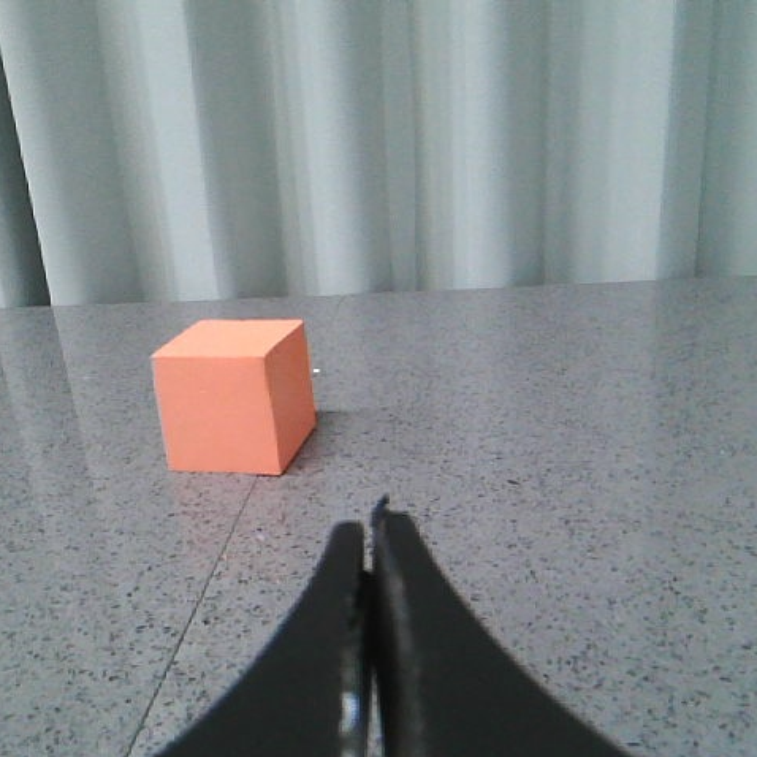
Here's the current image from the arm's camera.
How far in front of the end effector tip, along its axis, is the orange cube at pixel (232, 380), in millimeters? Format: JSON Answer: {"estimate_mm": 251}
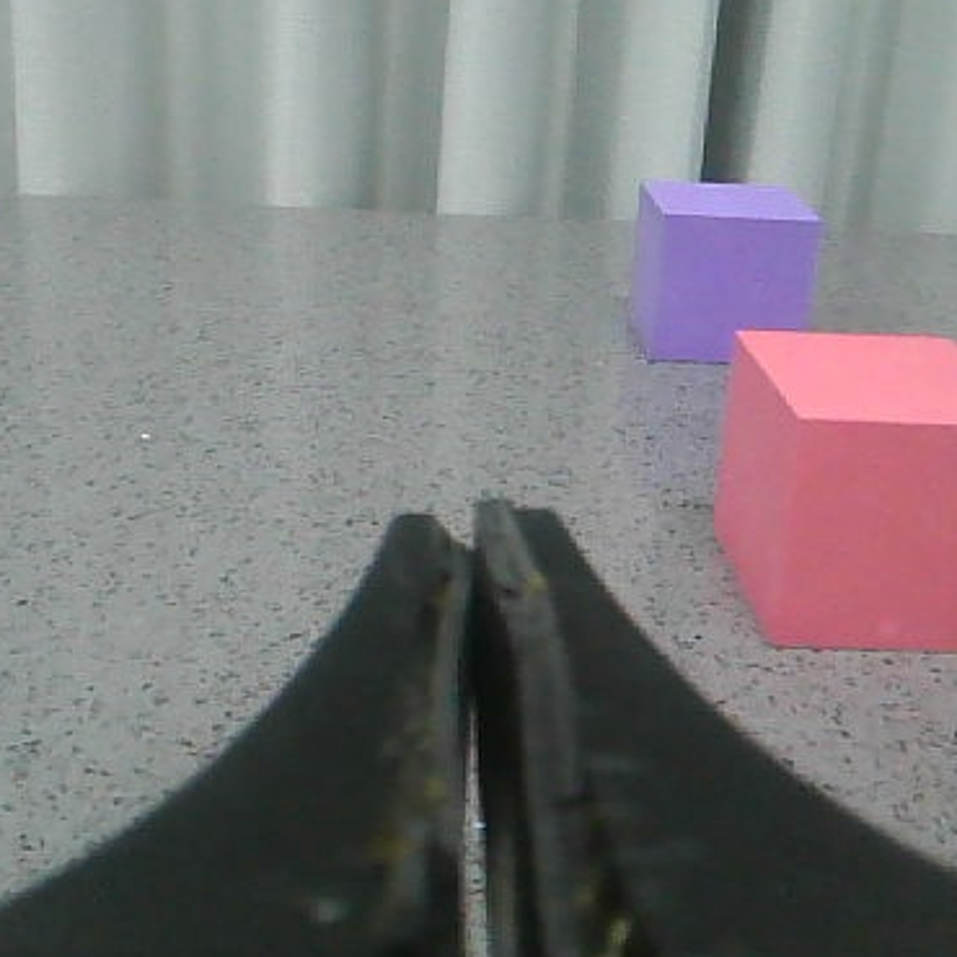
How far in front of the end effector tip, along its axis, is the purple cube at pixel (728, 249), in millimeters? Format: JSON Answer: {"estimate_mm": 358}
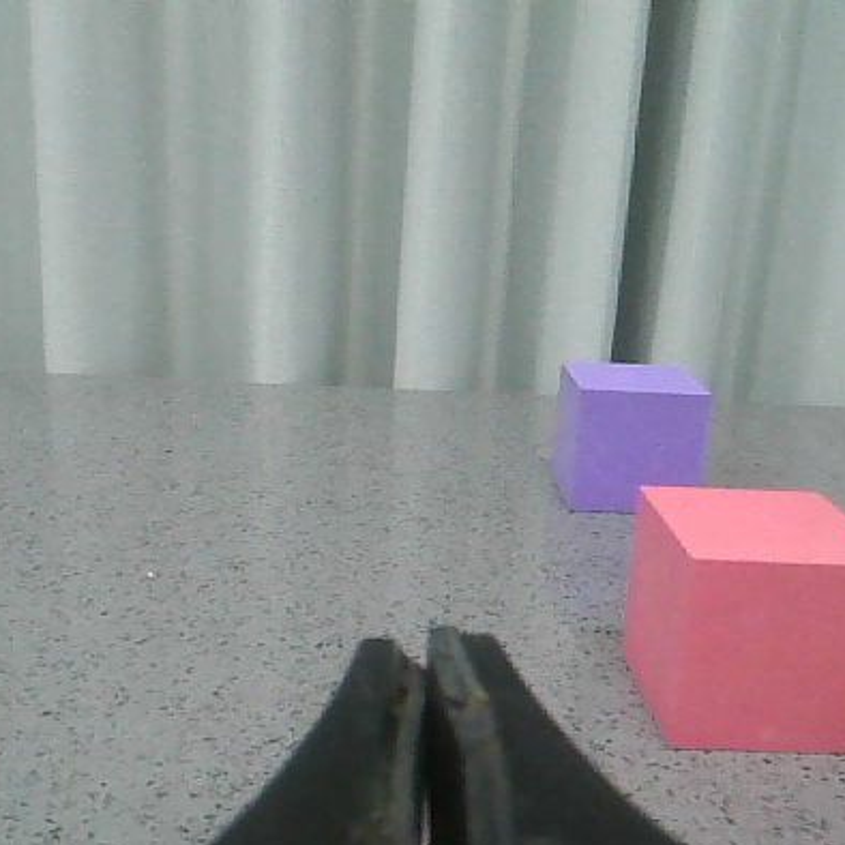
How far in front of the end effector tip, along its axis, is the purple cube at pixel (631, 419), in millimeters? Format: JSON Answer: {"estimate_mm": 358}
